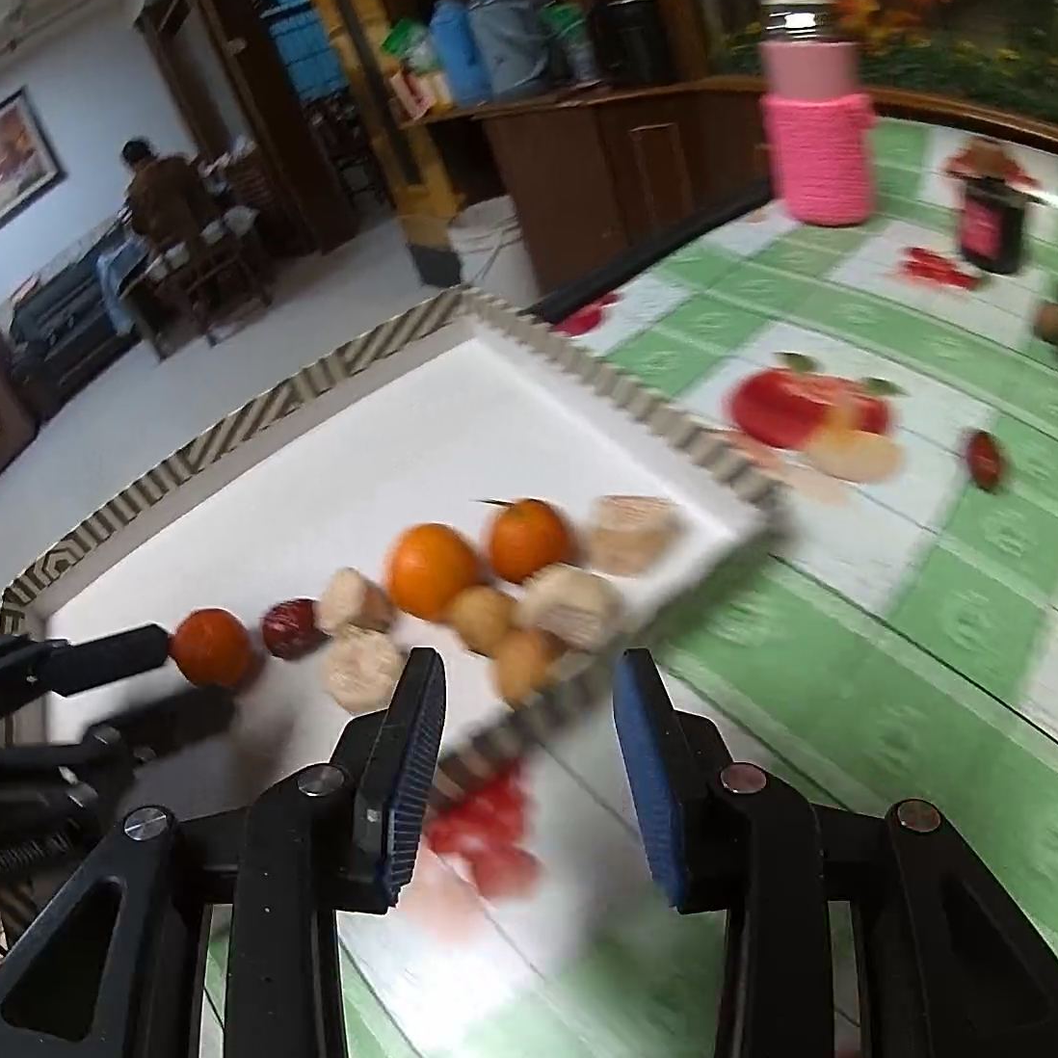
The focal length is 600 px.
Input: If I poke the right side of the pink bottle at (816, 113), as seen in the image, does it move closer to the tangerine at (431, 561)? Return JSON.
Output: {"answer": "yes"}
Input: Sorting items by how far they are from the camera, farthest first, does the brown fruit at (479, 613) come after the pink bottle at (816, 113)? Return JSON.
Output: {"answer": "yes"}
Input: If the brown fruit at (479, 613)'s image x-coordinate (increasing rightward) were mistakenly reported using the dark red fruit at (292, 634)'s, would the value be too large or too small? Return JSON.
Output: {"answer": "too small"}
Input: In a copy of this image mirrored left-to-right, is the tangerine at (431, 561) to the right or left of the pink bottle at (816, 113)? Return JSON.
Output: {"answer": "right"}
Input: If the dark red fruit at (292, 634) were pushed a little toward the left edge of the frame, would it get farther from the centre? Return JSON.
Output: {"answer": "yes"}
